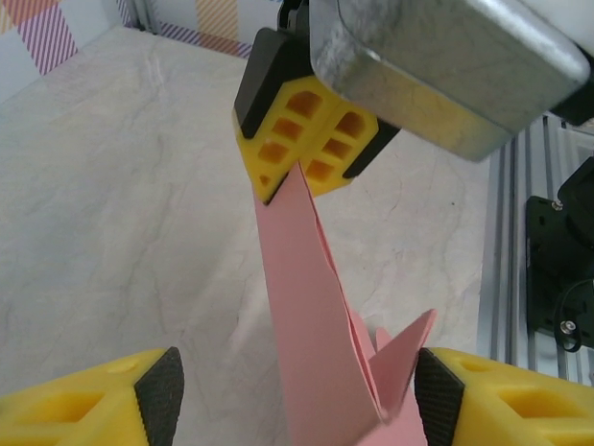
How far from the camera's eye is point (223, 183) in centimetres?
48.9

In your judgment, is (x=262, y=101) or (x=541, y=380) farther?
(x=262, y=101)

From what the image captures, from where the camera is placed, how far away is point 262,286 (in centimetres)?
40.4

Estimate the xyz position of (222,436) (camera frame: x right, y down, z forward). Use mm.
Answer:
(-63, 182, 315)

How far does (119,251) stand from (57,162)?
0.582ft

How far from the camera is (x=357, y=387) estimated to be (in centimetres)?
8.1

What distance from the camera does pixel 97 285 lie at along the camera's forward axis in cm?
38.9

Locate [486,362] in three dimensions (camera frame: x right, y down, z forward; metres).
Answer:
(0.040, 0.029, 0.078)

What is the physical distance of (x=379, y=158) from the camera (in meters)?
0.540

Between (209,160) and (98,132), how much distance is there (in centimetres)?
16.9

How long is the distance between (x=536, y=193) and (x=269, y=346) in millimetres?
427

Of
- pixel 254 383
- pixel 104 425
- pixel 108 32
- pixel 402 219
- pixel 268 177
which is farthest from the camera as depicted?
pixel 108 32

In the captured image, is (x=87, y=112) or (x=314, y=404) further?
(x=87, y=112)

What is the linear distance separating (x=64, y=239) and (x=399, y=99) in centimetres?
45.4

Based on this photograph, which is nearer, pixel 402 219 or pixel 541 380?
pixel 541 380

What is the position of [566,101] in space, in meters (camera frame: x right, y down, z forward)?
(0.046, -0.021, 0.064)

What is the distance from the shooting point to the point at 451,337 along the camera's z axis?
1.263ft

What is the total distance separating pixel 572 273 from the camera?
40.9cm

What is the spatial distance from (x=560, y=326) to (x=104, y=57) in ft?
2.523

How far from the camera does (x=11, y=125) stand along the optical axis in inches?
20.66

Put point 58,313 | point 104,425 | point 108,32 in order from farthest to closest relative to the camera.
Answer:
point 108,32 > point 58,313 > point 104,425

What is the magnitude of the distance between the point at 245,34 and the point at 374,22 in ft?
2.478

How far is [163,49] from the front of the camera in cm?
67.3
